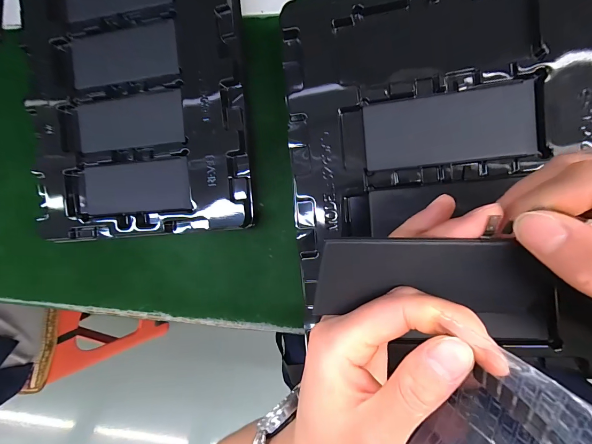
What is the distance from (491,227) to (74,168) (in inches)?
13.80

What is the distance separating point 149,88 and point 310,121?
0.17 m

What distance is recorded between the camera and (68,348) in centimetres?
74.7

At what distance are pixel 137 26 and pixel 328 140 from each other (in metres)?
0.22

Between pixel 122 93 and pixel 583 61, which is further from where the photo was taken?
pixel 122 93

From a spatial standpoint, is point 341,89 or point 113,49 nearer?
point 341,89

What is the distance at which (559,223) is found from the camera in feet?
0.37

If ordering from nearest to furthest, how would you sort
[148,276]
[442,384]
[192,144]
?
[442,384] → [192,144] → [148,276]

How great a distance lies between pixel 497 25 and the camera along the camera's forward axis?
0.21m

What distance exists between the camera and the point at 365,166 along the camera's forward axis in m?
0.23

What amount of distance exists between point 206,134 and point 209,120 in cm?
1.3

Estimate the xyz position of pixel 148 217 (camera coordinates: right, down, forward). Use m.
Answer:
(-0.144, -0.004, 0.305)

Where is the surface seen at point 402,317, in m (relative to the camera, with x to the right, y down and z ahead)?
(0.044, 0.040, 0.129)

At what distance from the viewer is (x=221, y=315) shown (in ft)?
1.03

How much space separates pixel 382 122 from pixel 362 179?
4.3 cm

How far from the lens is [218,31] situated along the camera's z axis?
275 millimetres

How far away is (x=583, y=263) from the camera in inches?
4.21

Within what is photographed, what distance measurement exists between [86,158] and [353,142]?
262mm

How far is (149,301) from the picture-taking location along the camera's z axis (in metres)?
0.33

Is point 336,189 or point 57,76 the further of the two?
point 57,76

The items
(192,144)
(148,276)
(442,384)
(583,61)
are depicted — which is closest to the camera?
(442,384)

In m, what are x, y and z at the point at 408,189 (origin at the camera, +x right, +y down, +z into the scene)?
(0.081, -0.023, 0.226)

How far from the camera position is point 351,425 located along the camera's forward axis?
0.441 ft
